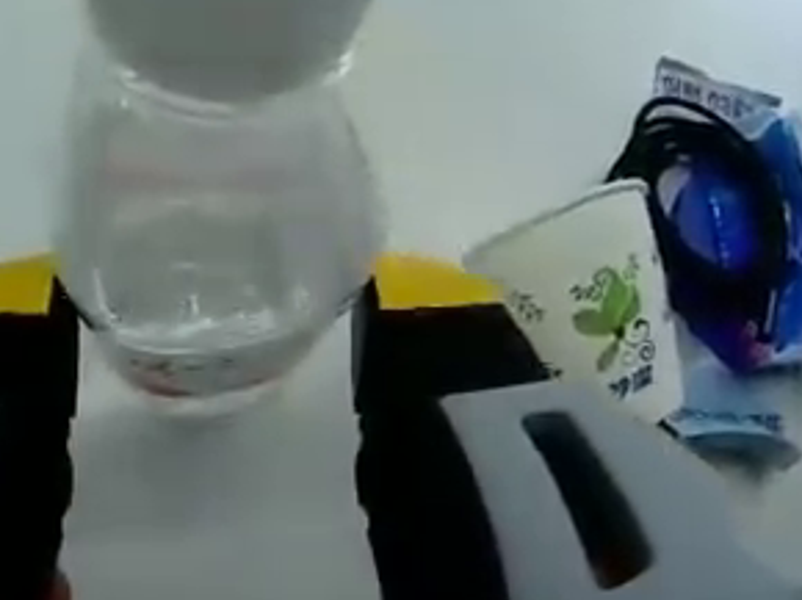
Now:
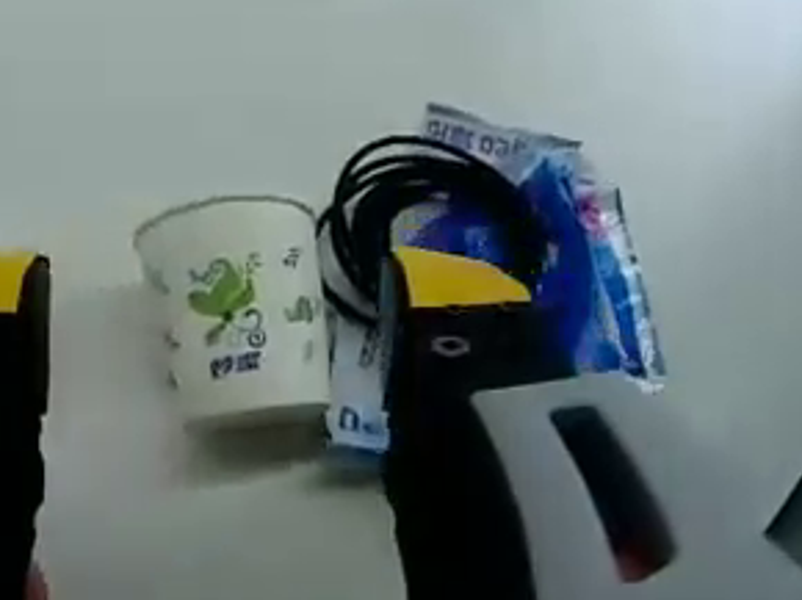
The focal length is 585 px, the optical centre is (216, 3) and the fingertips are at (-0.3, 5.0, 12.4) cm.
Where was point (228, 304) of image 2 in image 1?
[618, 318]
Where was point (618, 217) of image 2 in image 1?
out of view
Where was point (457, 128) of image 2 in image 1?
[687, 84]
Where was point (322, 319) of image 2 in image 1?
[671, 318]
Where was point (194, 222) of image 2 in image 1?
[564, 228]
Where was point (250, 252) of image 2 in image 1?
[628, 255]
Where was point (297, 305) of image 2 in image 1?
[666, 306]
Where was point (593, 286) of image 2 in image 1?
out of view
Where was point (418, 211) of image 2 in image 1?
[672, 179]
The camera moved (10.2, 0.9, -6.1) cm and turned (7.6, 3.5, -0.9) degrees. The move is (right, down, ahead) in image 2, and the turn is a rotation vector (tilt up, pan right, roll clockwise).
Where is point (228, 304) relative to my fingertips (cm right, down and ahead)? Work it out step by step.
In image 1: (618, 318)
Lens distortion: too large to triangulate
Estimated depth: about 17.4 cm
Right of the camera: about 0.4 cm
Down from the camera: about 9.9 cm
From the fingertips = (right, down, depth) - fingertips = (0.4, 9.9, 17.4) - (-0.3, 5.0, 12.4) = (0.7, 4.9, 5.0) cm
Between the fingers? no
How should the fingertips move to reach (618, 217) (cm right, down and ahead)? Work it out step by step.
In image 1: out of view, so can't triangulate
Estimated depth: about 24.8 cm
Right of the camera: about 21.9 cm
Down from the camera: about 11.7 cm
From the fingertips = (right, down, depth) - fingertips = (21.9, 11.7, 24.8) - (-0.3, 5.0, 12.4) = (22.2, 6.7, 12.4) cm
Between the fingers? no
